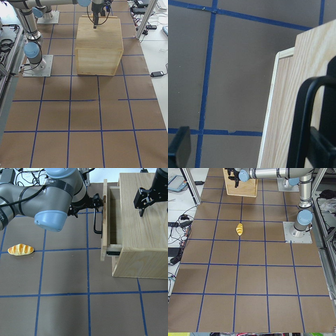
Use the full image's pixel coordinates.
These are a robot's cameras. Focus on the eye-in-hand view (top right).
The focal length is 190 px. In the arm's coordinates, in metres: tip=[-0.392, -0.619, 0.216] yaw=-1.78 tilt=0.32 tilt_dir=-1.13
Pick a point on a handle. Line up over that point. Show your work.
Handle: at (299, 131)
Going straight down, the gripper lands at: (212, 105)
Offset right in the picture ≈ 0.029 m
Offset up in the picture ≈ 0.006 m, ignoring height (the point only appears below the landing spot because of the viewpoint)
Picture right, in the arm's axes = (cos(yaw), sin(yaw)) = (cos(-1.78), sin(-1.78)) = (-0.208, -0.978)
Picture up, in the arm's axes = (-sin(yaw), cos(yaw)) = (0.978, -0.208)
Move = offset right × picture right + offset up × picture up = 0.029 × (-0.208, -0.978) + 0.006 × (0.978, -0.208) = (0.000, -0.030) m
New position = tip + move = (-0.392, -0.619) + (0.000, -0.030) = (-0.392, -0.649) m
Length of the move = √(0.000² + (-0.030)²) = 0.030 m
Lined up to begin with (within 0.02 m)? 0.030 ≥ 0.02, so no
